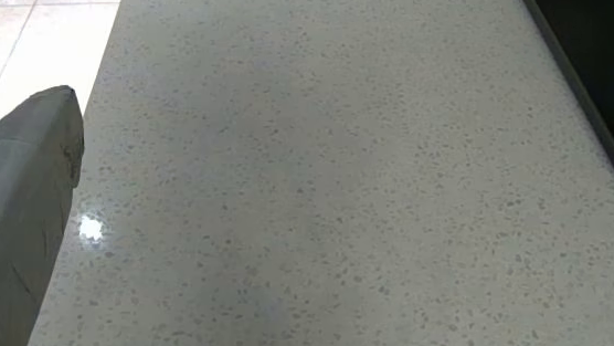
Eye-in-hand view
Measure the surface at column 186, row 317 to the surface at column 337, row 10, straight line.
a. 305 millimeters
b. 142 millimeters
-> a. 305 millimeters
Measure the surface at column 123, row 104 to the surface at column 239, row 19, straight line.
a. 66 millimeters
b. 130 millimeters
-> b. 130 millimeters
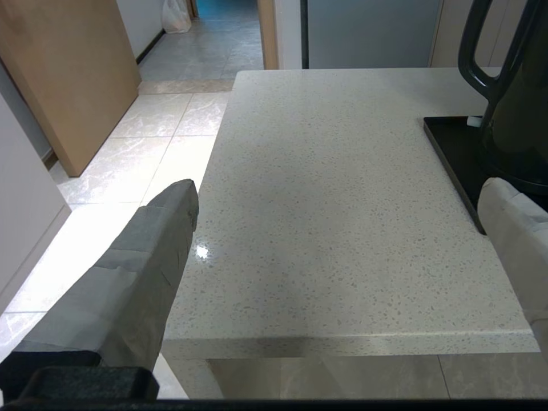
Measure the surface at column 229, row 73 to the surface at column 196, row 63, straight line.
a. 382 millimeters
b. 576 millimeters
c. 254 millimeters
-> a. 382 millimeters
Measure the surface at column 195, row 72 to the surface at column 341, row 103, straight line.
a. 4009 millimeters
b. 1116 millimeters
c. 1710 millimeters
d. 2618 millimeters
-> d. 2618 millimeters
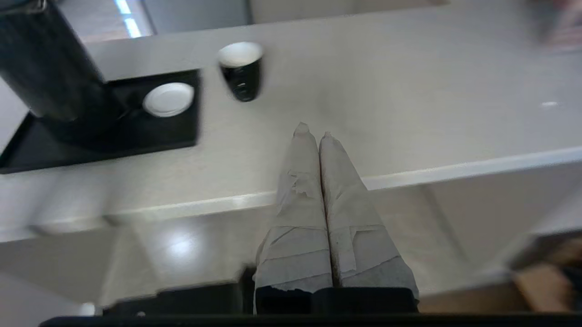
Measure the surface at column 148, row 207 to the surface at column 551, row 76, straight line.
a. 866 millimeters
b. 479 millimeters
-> a. 866 millimeters
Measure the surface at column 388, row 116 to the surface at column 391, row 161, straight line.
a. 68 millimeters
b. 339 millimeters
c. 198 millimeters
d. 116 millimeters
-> d. 116 millimeters
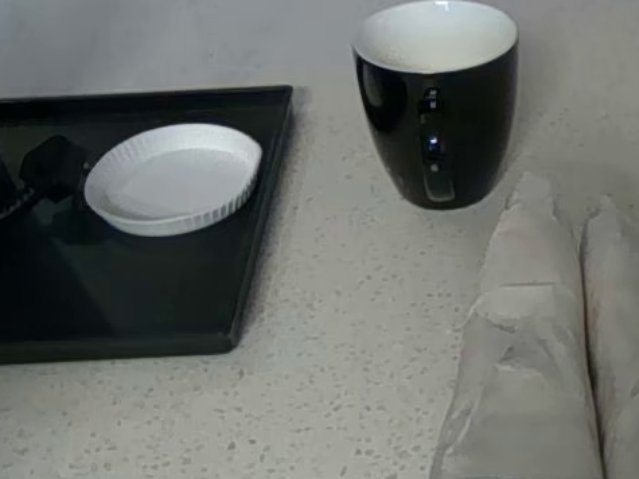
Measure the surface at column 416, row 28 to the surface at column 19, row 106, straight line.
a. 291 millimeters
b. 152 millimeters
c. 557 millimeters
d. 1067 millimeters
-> a. 291 millimeters
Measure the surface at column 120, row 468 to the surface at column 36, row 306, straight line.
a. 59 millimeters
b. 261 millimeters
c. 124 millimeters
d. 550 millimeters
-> c. 124 millimeters
